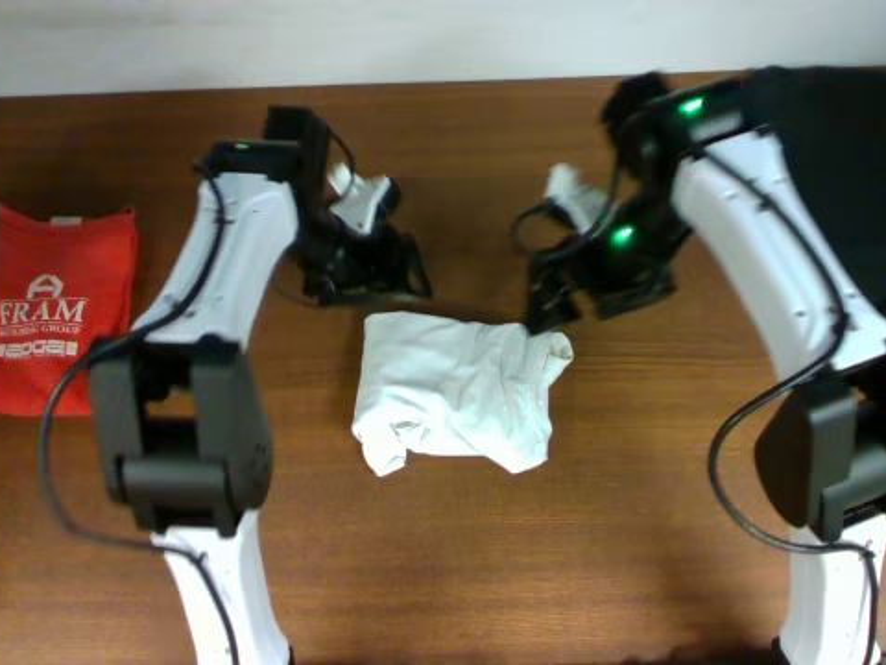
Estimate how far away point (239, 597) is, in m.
0.604
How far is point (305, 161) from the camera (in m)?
0.679
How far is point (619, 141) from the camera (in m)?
0.696
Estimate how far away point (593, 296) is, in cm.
70.0
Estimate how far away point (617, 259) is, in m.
0.705
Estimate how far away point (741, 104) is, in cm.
60.6
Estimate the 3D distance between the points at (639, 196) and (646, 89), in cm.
8.6
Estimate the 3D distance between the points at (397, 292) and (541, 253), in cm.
16.4
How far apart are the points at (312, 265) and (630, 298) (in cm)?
29.2
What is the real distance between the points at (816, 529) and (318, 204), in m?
0.466
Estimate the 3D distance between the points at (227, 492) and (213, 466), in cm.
1.9
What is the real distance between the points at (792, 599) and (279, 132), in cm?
58.2
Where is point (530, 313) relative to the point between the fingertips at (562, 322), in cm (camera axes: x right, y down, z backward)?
-3.1, -0.8, 4.9
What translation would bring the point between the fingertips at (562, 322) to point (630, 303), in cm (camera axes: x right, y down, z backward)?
5.6, -1.6, 6.1
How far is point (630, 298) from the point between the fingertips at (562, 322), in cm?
8.8
